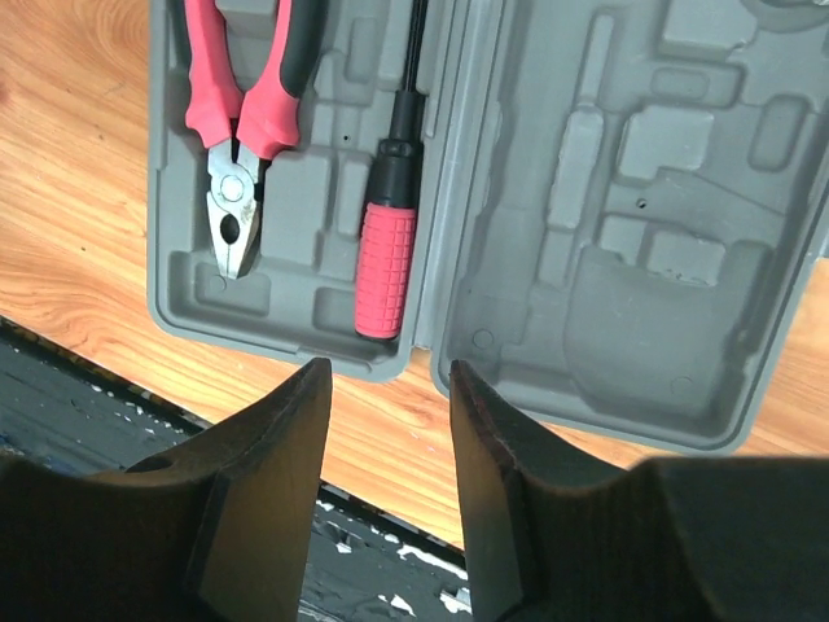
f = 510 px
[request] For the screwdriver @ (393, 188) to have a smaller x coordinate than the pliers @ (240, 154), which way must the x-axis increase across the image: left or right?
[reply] left
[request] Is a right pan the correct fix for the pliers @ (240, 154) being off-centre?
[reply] no
